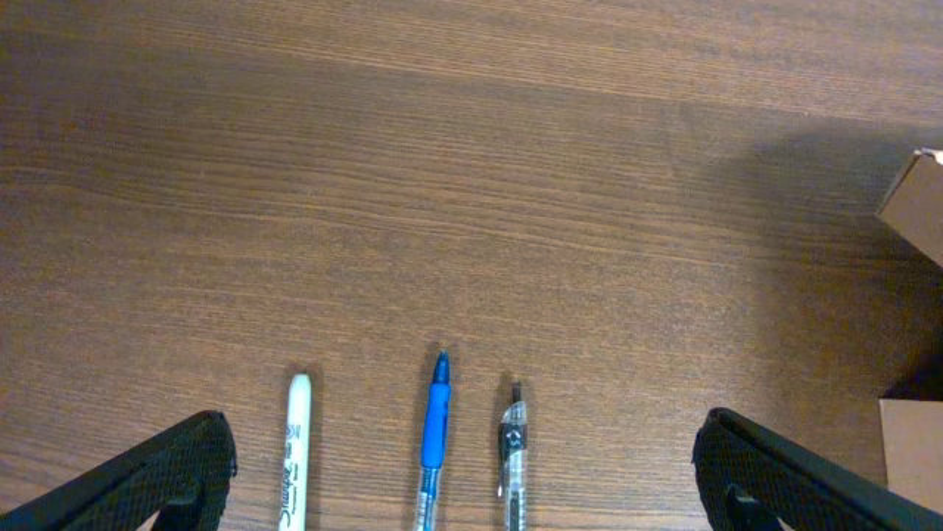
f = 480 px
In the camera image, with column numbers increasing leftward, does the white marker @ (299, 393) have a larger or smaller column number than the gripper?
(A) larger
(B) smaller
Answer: A
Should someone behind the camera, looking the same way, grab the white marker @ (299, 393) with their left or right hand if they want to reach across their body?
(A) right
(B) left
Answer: A
